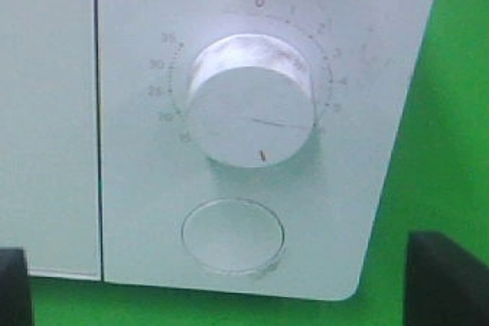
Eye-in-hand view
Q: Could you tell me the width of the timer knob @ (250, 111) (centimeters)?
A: 3.5 cm
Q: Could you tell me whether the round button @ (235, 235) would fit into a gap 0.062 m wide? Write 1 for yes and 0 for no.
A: 1
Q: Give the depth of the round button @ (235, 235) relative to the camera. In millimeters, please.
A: 248 mm
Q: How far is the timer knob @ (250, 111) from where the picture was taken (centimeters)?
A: 20.1 cm
